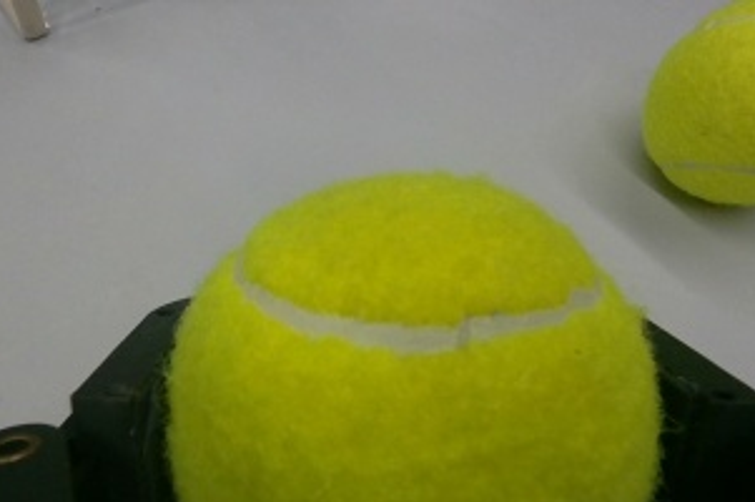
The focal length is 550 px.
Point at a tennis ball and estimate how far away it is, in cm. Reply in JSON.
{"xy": [412, 430], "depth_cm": 5.3}
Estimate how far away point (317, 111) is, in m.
0.221
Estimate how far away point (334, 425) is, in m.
0.054
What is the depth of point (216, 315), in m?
0.065
